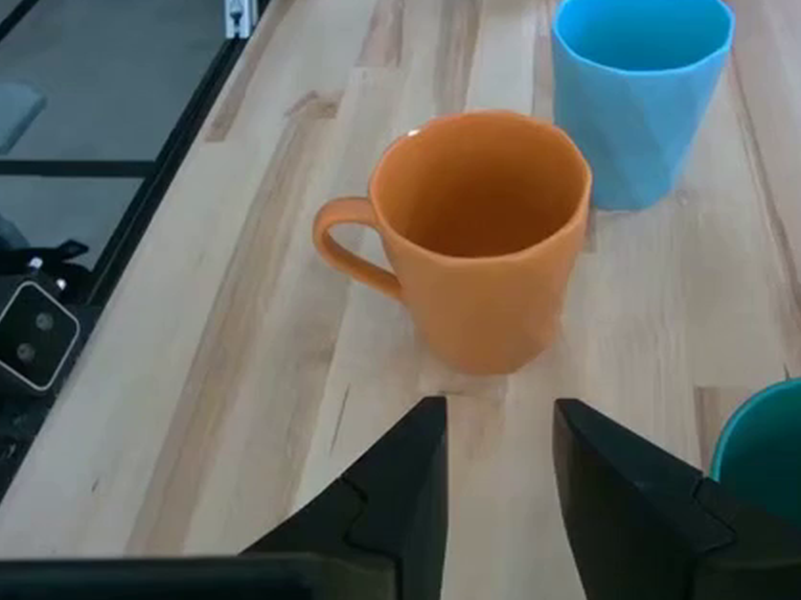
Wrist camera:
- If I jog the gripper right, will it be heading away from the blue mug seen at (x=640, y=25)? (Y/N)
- N.
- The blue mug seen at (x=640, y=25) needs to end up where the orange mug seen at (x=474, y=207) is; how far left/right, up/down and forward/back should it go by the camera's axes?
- 3.6 inches left, 4.1 inches down, 1.5 inches back.
